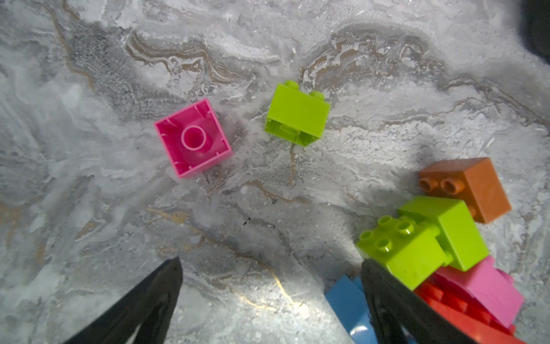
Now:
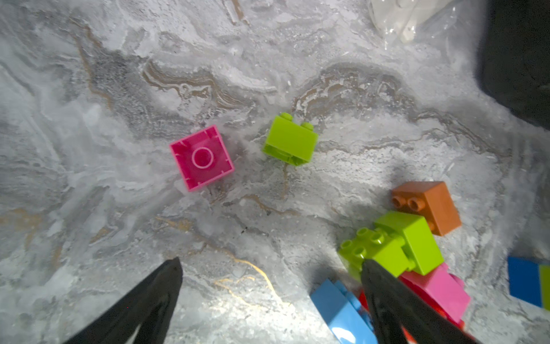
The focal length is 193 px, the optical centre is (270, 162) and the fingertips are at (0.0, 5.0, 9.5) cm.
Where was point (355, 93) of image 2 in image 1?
[372, 59]
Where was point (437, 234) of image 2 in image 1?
[480, 222]
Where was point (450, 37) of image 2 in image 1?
out of view
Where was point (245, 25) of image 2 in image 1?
out of view
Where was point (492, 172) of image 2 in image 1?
[541, 147]
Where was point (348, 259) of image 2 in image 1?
[369, 252]
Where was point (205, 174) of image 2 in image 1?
[197, 157]
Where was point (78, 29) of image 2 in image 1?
[52, 1]
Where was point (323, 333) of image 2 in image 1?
[340, 336]
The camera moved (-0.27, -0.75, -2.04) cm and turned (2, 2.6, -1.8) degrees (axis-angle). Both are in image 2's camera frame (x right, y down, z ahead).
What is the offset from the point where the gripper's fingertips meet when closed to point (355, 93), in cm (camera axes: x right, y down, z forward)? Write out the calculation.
Same point in image 1: (372, 59)
Lens distortion: small
With the camera's turn undone = (372, 59) rotated by (-2, -2.6, 1.8) degrees = (362, 73)
Disparity in y = 73 - 93 = -20 px
Pixels from centre = 73 - 162 = -89 px
Depth = (focal length * move down - pixels from centre * move ahead) / disparity = (193 * (-0.75) - (-89) * (-2.04)) / (-20) = (-144.75 - 181.56) / (-20) = -326.31 / (-20) = 16.3 cm
Right of the camera: about 7.2 cm
Down from the camera: about -5.6 cm
From the fingertips = (right, down, depth) - fingertips = (7.2, -5.6, 16.3) - (0.0, 5.0, 9.5) = (7.2, -10.6, 6.8) cm
Between the fingers? no
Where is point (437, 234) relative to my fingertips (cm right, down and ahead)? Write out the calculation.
Same point in image 1: (480, 222)
Lens distortion: small
With the camera's turn undone = (480, 222) rotated by (-2, -2.6, 1.8) degrees = (462, 233)
Disparity in x = 462 - 437 = 25 px
Pixels from centre = 462 - 270 = 192 px
Depth = (focal length * move right - pixels from centre * move ahead) / disparity = (193 * (-0.27) - 192 * (-2.04)) / 25 = (-52.11 - (-391.68)) / 25 = 339.57 / 25 = 13.6 cm
Right of the camera: about 11.8 cm
Down from the camera: about 4.8 cm
From the fingertips = (right, down, depth) - fingertips = (11.8, 4.8, 13.6) - (0.0, 5.0, 9.5) = (11.8, -0.2, 4.1) cm
Between the fingers? no
